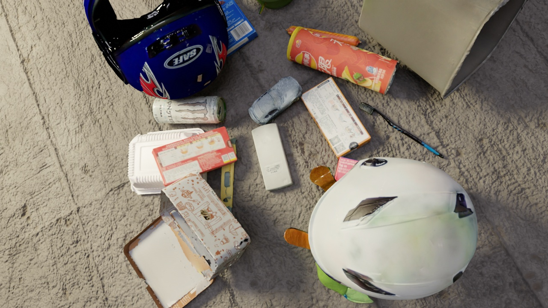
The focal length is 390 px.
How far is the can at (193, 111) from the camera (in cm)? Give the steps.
Edges: (152, 109), (225, 109)
Real span parallel to the image plane ≈ 15.7 cm
Span in pixels = 225 − 152 = 73 px
Depth = focal length × real span / span in pixels = 390 × 15.7 / 73 = 83.9 cm
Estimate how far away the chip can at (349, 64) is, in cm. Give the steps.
Edges: (289, 41), (392, 78)
Real span parallel to the image plane ≈ 22.0 cm
Span in pixels = √((392 − 289)² + (78 − 41)²) = 109 px
Depth = focal length × real span / span in pixels = 390 × 22.0 / 109 = 78.7 cm
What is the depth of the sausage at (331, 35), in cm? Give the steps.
Edges: (286, 29), (360, 42)
Real span parallel to the image plane ≈ 15.9 cm
Span in pixels = √((360 − 286)² + (42 − 29)²) = 75 px
Depth = focal length × real span / span in pixels = 390 × 15.9 / 75 = 82.7 cm
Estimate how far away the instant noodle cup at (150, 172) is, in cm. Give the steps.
Edges: (184, 128), (137, 194)
Real span parallel to the image plane ≈ 17.1 cm
Span in pixels = √((184 − 137)² + (194 − 128)²) = 81 px
Depth = focal length × real span / span in pixels = 390 × 17.1 / 81 = 82.3 cm
